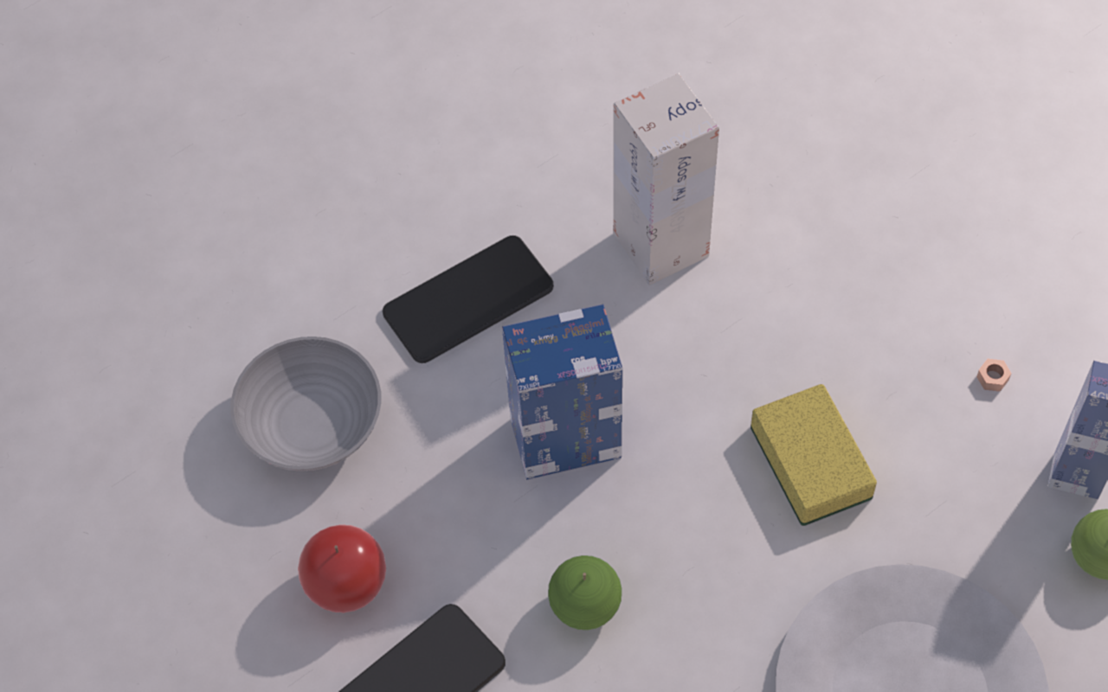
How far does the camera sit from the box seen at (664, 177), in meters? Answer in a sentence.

Its depth is about 1.75 meters.

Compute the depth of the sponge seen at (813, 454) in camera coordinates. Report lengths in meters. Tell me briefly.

1.77 meters or so.

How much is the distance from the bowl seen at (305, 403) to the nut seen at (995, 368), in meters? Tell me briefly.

approx 0.64 meters

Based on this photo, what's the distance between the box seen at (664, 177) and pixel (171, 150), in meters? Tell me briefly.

0.54 meters

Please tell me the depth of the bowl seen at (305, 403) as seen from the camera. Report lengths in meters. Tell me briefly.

Looks like 1.84 meters.

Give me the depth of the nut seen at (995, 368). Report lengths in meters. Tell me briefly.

Estimated at 1.84 meters.

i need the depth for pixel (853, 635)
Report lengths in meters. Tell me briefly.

1.71 meters or so.

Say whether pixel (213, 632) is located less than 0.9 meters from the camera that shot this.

Nope

